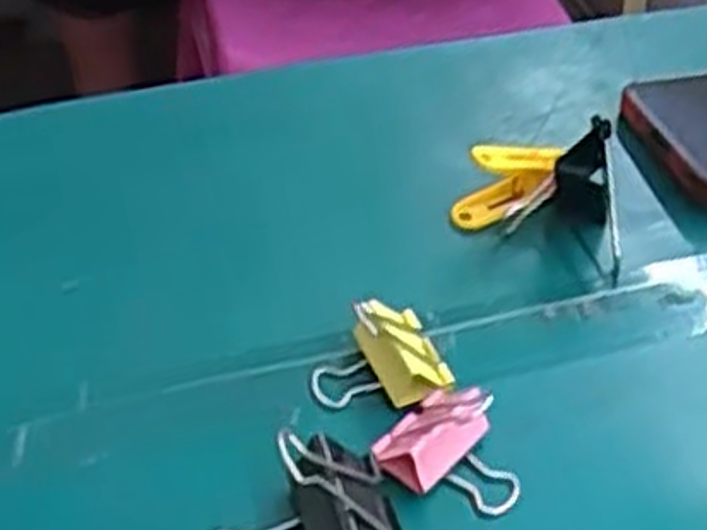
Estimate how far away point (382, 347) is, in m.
0.367
